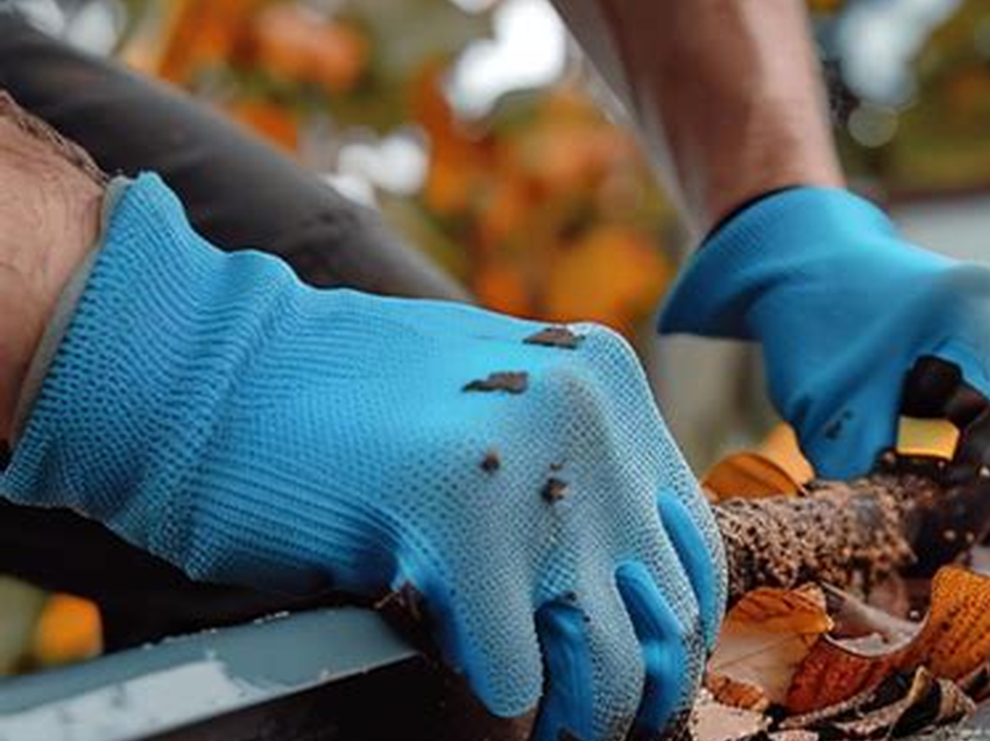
will need to grip the decaying bark piece @ x=824, y=533, how wide is it
Answer in meters.
Answer: 0.03 metres
What's the camera depth reading for the blue rubber glove @ x=903, y=348, in meters?
Answer: 0.96 metres
I need the actual distance from the decaying bark piece @ x=824, y=533 to the blue rubber glove @ x=903, y=348, not the on-screen one. Answer in meters.
Answer: 0.15 metres
